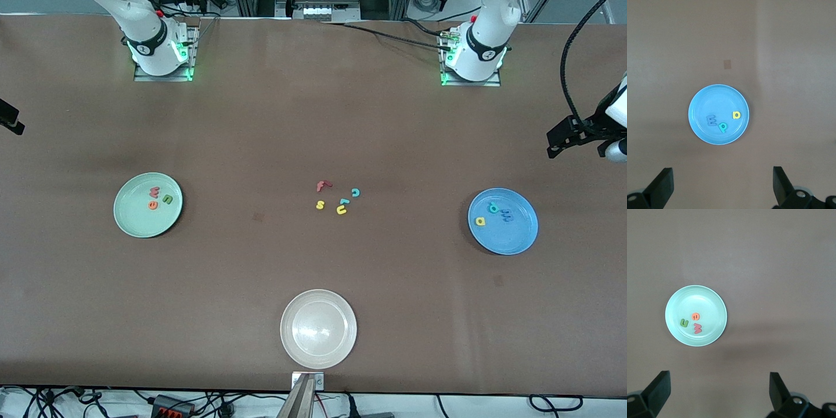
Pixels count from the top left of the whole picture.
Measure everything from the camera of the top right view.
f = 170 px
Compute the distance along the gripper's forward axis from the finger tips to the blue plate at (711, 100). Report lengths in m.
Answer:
~0.401 meters
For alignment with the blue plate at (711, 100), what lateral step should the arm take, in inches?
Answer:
2.6 inches left
